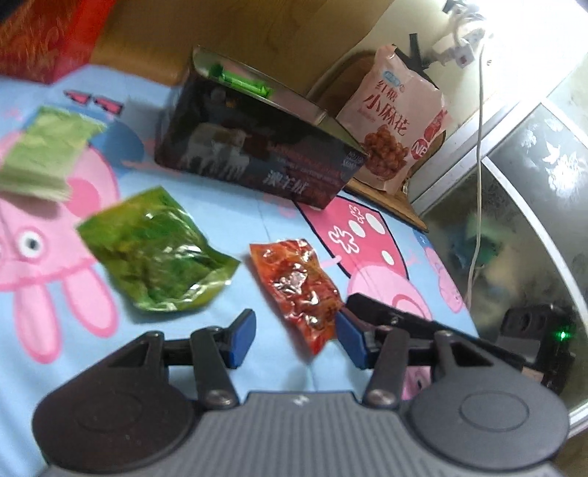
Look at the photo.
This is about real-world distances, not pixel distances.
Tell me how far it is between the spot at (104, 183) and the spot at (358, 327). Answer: ~18.4 cm
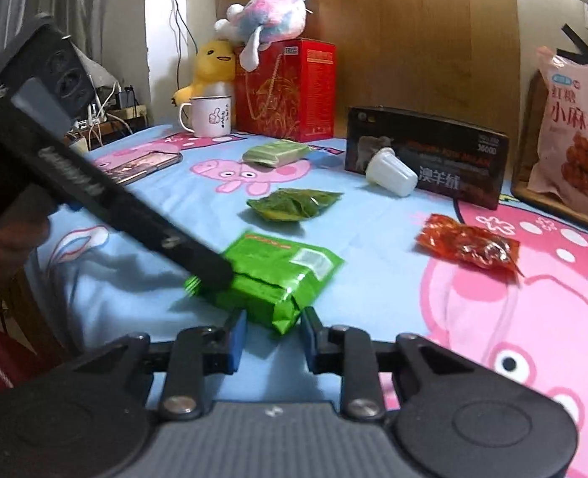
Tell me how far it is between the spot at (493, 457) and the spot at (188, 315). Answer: ~16.5 cm
